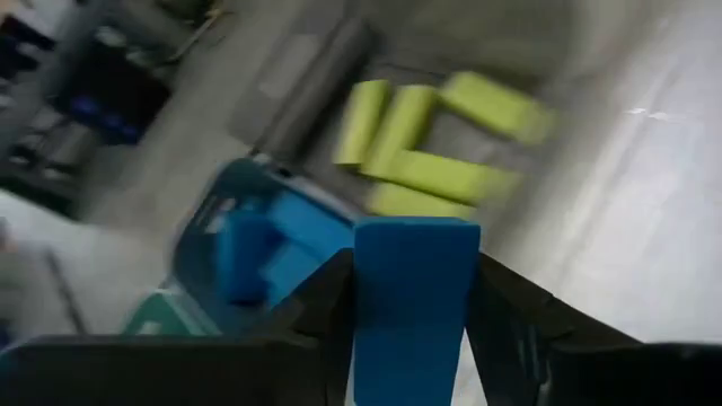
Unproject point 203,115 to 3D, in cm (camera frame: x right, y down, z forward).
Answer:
(-94.6, -53.7, 214.0)

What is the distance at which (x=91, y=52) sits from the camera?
7.208 feet

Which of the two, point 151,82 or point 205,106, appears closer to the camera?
point 205,106

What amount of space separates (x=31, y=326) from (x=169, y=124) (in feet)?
4.708

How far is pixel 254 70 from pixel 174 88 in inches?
31.39

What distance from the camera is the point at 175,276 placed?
0.257 m

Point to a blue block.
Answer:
(412, 298)

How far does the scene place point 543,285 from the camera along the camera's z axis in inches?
7.90

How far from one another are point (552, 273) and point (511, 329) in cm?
15.0

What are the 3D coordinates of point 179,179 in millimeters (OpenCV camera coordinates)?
(-1013, -148, 1998)

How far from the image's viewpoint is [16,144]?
255.3 cm

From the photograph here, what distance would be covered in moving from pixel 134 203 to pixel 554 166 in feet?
7.923

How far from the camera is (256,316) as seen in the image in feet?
0.830

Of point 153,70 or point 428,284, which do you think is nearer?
point 428,284

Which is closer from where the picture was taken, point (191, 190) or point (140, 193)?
point (191, 190)

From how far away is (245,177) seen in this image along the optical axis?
0.278m

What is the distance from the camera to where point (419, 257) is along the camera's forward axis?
86 millimetres

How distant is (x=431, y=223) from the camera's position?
0.085m
